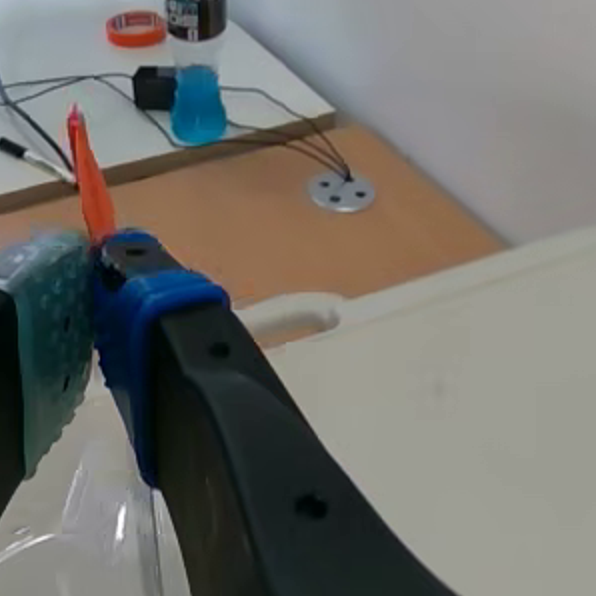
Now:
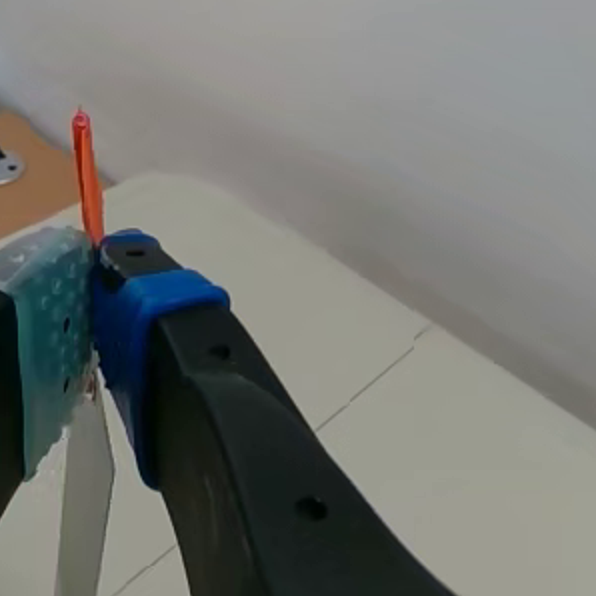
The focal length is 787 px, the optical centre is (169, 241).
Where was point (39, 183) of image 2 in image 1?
[392, 218]
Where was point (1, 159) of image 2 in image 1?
[348, 182]
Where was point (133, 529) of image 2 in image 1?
out of view
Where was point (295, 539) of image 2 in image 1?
on the gripper
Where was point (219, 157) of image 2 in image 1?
out of view
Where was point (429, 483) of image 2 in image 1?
out of view
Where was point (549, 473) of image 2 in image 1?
out of view
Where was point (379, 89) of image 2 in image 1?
out of view
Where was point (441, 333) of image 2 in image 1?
out of view
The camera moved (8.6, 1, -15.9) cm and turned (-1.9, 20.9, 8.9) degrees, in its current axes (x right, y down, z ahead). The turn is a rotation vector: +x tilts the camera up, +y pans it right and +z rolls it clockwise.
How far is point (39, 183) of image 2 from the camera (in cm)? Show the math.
Match in image 1: (392, 218)
Lens distortion: small
Without the rotation = (392, 218) rotated by (1.9, -20.9, -8.9) degrees = (92, 182)
Disparity in x = 92 - 39 = 53 px
Pixels from centre = 92 - 169 = -77 px
Depth = (focal length * move right - pixels from centre * move ahead) / disparity = (787 * 8.6 - (-77) * (-15.9)) / 53 = (6768.2 - 1224.3) / 53 = 5543.9 / 53 = 104.6 cm
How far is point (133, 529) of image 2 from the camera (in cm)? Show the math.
Match in image 1: out of view, so can't triangulate
Estimated depth ≈ 43.7 cm
